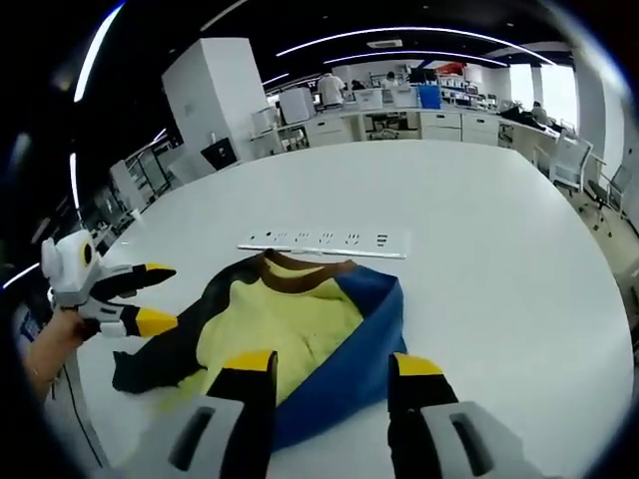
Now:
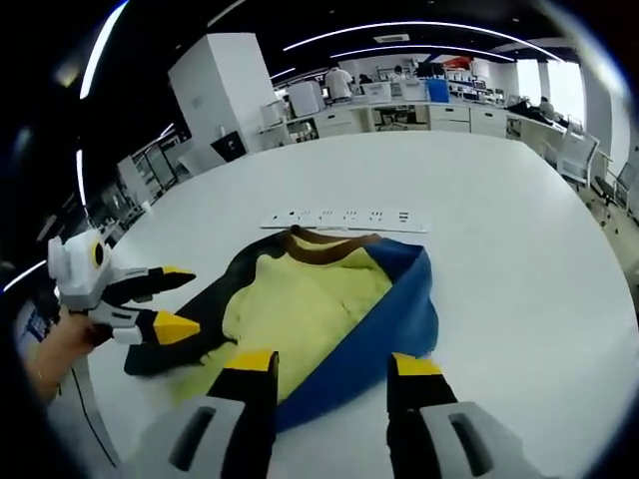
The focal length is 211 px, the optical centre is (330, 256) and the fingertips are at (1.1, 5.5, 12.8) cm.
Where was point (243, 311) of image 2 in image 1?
[216, 340]
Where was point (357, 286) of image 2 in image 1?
[328, 319]
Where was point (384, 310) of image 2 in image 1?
[354, 347]
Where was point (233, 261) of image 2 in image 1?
[208, 285]
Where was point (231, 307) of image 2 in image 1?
[205, 335]
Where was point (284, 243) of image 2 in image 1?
[258, 268]
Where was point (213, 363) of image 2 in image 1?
[189, 387]
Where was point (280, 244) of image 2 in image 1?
[254, 269]
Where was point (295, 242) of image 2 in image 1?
[268, 268]
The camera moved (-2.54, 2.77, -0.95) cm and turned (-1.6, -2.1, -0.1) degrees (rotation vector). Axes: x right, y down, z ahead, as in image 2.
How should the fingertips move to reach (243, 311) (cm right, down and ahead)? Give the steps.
Same point in image 1: (216, 340)
Lens distortion: too large to triangulate
Depth by eye ≈ 20.5 cm
Right of the camera ≈ -9.2 cm
Down from the camera ≈ 5.9 cm
From the fingertips = (right, down, depth) - fingertips = (-9.2, 5.9, 20.5) - (1.1, 5.5, 12.8) = (-10.3, 0.4, 7.7) cm
Would the fingertips close on that exact spot? no
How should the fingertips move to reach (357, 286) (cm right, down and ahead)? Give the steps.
Same point in image 1: (328, 319)
Lens distortion: small
Corrected for the turn = (328, 319) rotated by (1.6, 2.1, 0.1) degrees = (336, 313)
Parallax in y = 313 - 286 = 27 px
Pixels from centre = 313 - 256 = 57 px
Depth = (focal length * move down - pixels from centre * move ahead) / parallax = (211 * 2.77 - 57 * (-0.95)) / 27 = (584.47 - (-54.15)) / 27 = 638.62 / 27 = 23.7 cm
Right of the camera ≈ 3.2 cm
Down from the camera ≈ 3.5 cm
From the fingertips = (right, down, depth) - fingertips = (3.2, 3.5, 23.7) - (1.1, 5.5, 12.8) = (2.1, -2.0, 10.9) cm
Would the fingertips close on that exact spot? no
